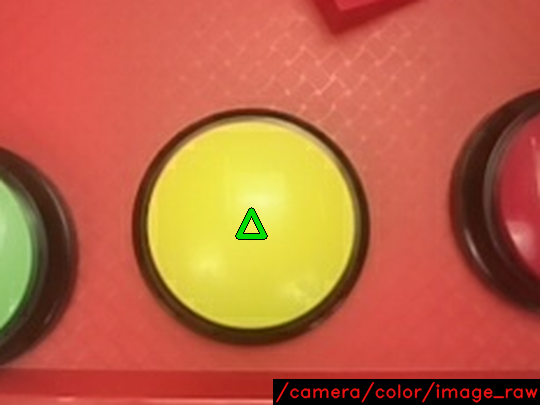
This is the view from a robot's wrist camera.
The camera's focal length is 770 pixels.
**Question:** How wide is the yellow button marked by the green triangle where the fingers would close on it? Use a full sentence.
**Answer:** A grasp on the yellow button marked by the green triangle requires a jaw opening of about 79 mm.

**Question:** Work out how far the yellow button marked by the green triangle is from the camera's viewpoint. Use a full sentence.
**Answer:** Measured from the camera, the yellow button marked by the green triangle is 256 mm away.

